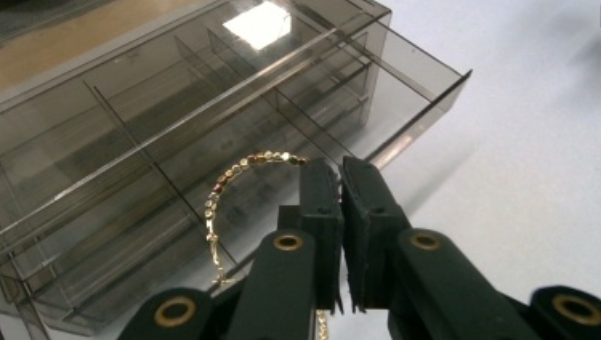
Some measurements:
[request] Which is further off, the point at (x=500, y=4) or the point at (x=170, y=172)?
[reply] The point at (x=500, y=4) is deeper.
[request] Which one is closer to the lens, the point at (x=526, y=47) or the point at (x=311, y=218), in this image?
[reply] It looks like the point at (x=311, y=218) is nearer.
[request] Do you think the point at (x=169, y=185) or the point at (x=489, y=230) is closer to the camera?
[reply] The point at (x=169, y=185).
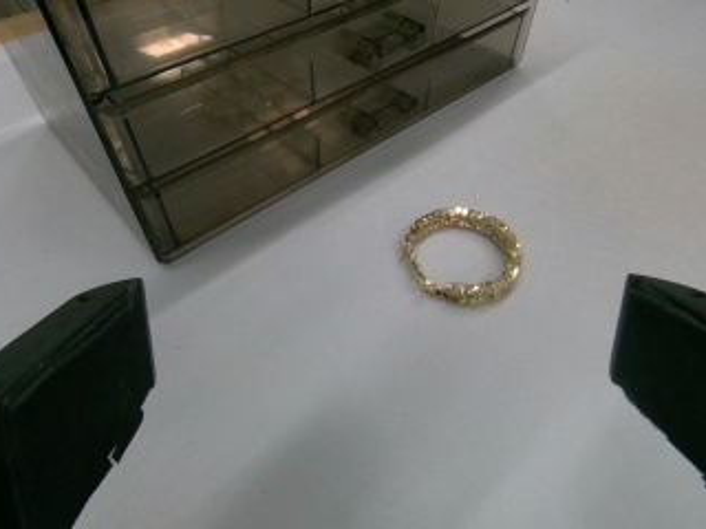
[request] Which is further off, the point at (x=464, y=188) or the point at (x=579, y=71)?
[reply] The point at (x=579, y=71) is deeper.
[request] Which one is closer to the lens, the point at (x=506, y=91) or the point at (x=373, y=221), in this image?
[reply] It looks like the point at (x=373, y=221) is nearer.
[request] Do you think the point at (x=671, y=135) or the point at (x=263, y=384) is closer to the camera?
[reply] The point at (x=263, y=384).
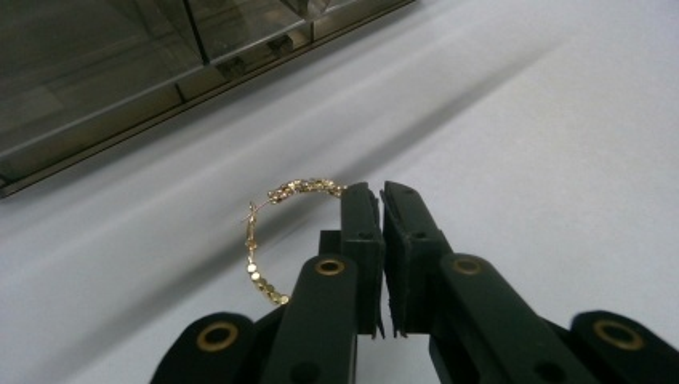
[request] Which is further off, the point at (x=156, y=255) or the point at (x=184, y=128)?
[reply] The point at (x=184, y=128) is deeper.
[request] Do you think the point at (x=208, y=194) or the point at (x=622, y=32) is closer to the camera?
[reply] The point at (x=208, y=194).
